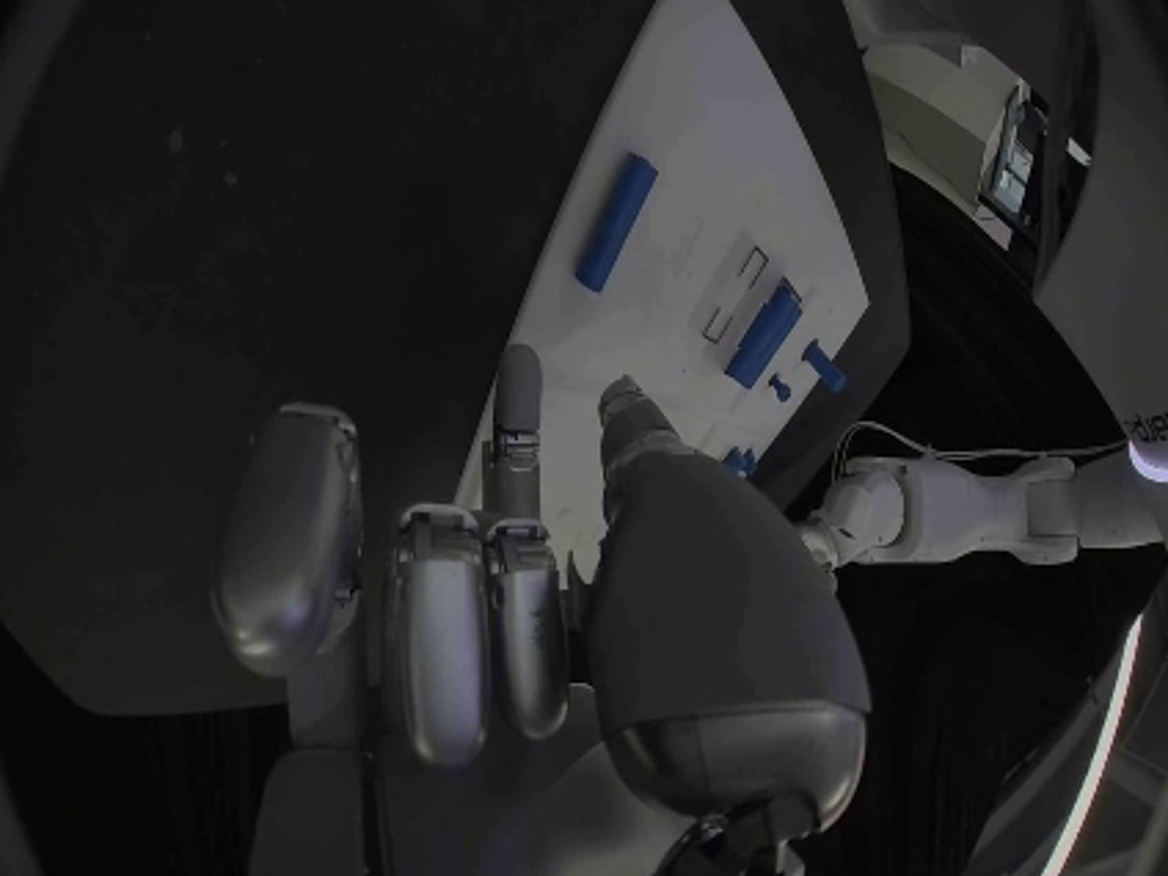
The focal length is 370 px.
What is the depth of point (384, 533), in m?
0.216
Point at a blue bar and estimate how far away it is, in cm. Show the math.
Position in the image: (634, 180)
Endpoints: (585, 285), (645, 160)
Size in pixels = sqrt((645 - 585)^2 + (285 - 160)^2) = 139 px
Actual size ≈ 5.0 cm
Depth = focal length * actual size / size in pixels = 370 * 5.0 / 139 = 13.3 cm
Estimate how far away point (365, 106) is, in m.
0.088
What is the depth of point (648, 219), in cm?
16.0
